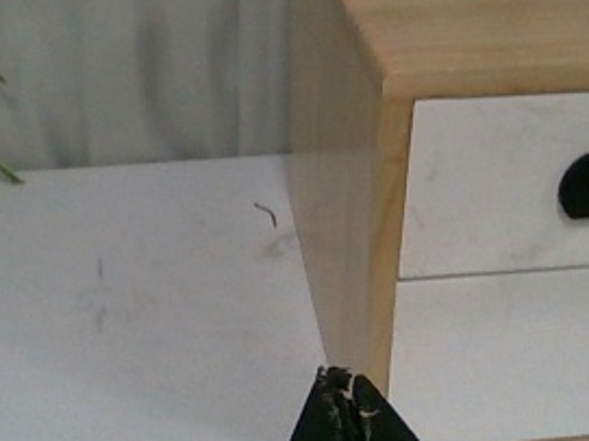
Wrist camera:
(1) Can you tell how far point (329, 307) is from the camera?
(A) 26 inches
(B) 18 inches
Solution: B
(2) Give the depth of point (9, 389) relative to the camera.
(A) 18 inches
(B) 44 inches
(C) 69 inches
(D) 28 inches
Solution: A
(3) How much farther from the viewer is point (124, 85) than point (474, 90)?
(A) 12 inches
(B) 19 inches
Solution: A
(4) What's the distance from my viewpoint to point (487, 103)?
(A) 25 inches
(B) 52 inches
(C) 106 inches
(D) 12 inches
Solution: D
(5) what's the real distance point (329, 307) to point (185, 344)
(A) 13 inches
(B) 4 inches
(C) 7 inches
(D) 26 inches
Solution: B
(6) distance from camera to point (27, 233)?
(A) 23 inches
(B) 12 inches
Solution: A
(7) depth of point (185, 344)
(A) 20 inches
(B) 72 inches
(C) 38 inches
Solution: A
